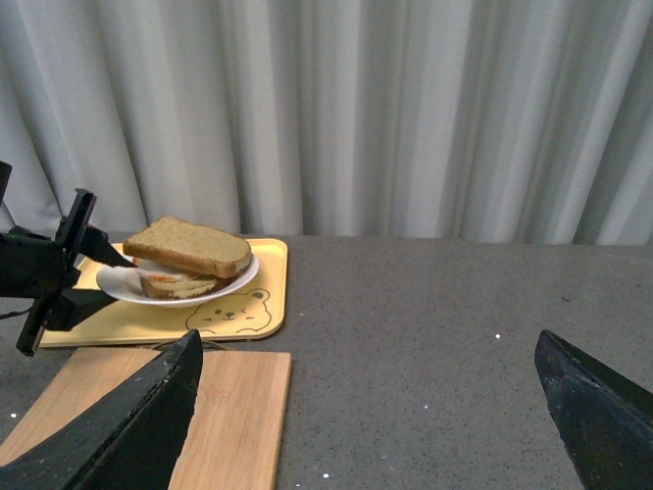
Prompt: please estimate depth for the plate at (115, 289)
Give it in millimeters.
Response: Roughly 470 mm from the viewpoint.

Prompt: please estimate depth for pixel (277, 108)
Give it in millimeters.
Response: Roughly 608 mm from the viewpoint.

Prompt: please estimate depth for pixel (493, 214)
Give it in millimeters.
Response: Roughly 699 mm from the viewpoint.

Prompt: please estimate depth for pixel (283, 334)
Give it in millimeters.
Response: Roughly 492 mm from the viewpoint.

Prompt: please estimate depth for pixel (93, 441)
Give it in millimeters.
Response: Roughly 64 mm from the viewpoint.

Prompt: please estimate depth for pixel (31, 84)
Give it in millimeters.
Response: Roughly 598 mm from the viewpoint.

